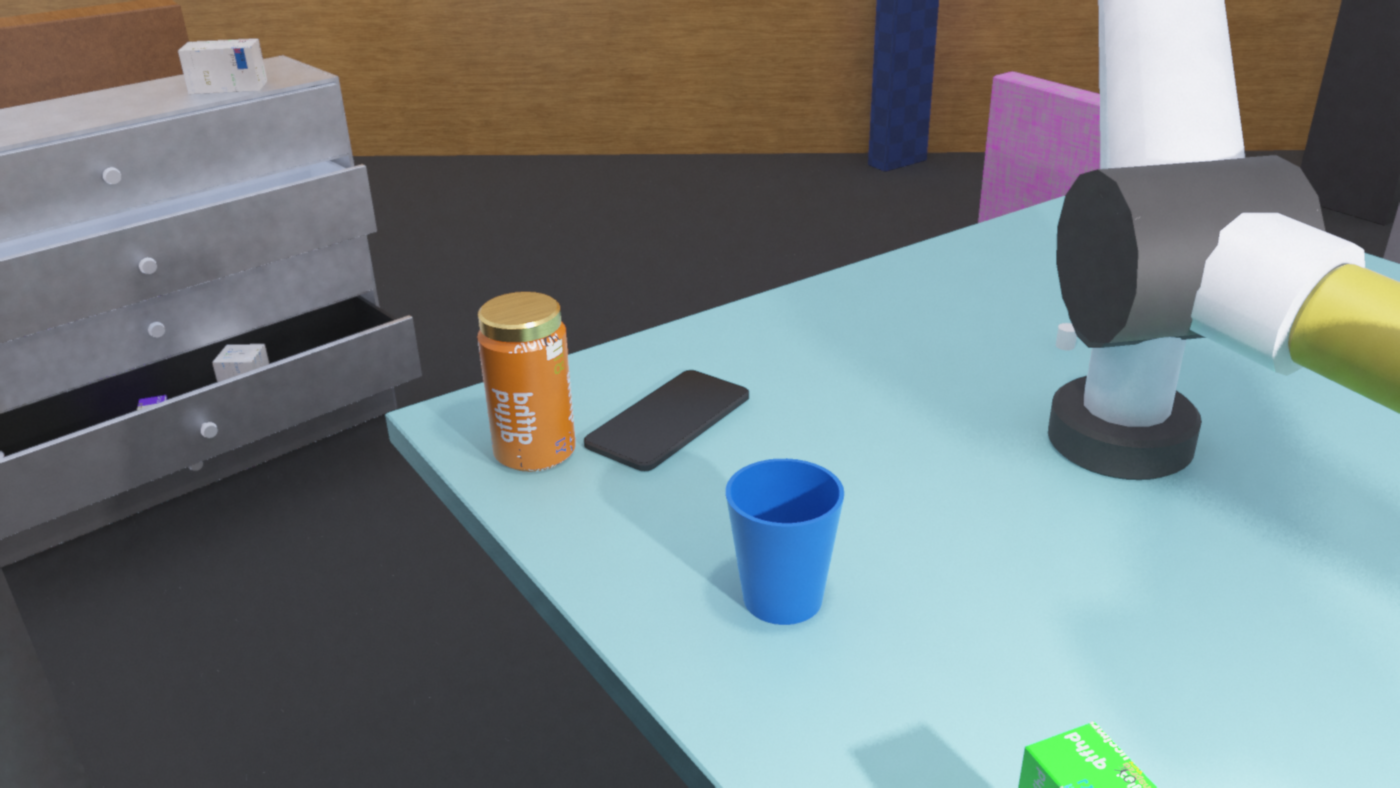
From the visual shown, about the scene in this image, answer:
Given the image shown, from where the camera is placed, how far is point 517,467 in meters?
0.873

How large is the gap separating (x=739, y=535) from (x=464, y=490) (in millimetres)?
259

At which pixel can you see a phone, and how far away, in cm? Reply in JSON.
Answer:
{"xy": [666, 420], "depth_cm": 92.6}

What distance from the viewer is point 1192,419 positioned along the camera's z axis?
0.859m

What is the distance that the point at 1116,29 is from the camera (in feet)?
2.070

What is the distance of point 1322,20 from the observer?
145.32 inches

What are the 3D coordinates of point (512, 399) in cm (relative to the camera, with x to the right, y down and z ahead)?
(-13.7, 0.4, 84.3)

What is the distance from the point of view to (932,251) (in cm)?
123.2

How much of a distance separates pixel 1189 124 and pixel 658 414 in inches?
19.18

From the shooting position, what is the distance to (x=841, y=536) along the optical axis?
802 millimetres

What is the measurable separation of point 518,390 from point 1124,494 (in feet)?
1.470

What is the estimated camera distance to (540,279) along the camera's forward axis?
3.117 meters

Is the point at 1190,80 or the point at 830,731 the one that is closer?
the point at 1190,80

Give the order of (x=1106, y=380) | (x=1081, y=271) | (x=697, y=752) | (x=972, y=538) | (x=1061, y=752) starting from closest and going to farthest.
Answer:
(x=1061, y=752)
(x=1081, y=271)
(x=697, y=752)
(x=972, y=538)
(x=1106, y=380)

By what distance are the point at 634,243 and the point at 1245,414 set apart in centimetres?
251.4

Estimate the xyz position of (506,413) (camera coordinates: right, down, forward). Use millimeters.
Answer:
(-143, 14, 851)

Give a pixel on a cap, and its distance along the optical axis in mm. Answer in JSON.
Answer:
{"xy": [1066, 337], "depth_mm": 1025}

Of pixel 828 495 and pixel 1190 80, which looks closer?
pixel 1190 80

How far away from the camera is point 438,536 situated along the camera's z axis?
6.969 feet
